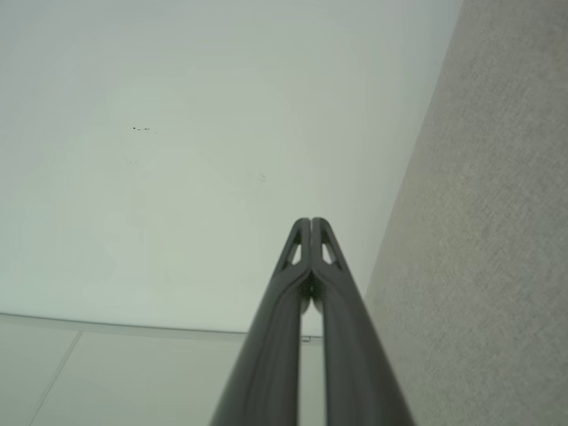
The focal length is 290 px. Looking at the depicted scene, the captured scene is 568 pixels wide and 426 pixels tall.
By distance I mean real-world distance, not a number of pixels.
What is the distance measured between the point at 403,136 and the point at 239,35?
357 millimetres

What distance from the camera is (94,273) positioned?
91.8 centimetres

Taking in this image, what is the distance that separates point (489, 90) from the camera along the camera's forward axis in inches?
8.50

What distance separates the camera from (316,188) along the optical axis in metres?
0.66

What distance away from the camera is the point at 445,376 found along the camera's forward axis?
24.3 centimetres

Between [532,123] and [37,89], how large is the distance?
814mm

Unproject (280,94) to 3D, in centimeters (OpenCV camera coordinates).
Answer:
(-0.7, -22.6, 54.9)

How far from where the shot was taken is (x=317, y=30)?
1.567 ft

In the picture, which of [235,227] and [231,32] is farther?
[235,227]

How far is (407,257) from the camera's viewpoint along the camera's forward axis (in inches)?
14.10

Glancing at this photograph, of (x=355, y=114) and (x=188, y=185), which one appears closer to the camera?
(x=355, y=114)

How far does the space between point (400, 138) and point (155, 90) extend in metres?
0.49

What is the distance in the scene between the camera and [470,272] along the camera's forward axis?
220 mm

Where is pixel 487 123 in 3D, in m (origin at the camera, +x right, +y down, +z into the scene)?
(0.161, -0.071, 0.214)

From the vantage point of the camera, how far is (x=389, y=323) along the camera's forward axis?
1.322 ft

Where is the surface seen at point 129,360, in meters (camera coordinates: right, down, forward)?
(-0.427, 0.407, 0.828)

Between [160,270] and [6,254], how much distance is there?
0.49 m

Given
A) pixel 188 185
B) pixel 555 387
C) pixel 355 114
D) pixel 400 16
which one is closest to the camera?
pixel 555 387

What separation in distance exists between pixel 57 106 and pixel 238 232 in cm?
47.0

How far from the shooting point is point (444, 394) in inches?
9.56

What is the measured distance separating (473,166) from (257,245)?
62.0 cm

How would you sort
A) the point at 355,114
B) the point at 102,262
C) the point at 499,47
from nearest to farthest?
the point at 499,47 < the point at 355,114 < the point at 102,262

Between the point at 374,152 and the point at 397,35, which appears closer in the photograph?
the point at 397,35
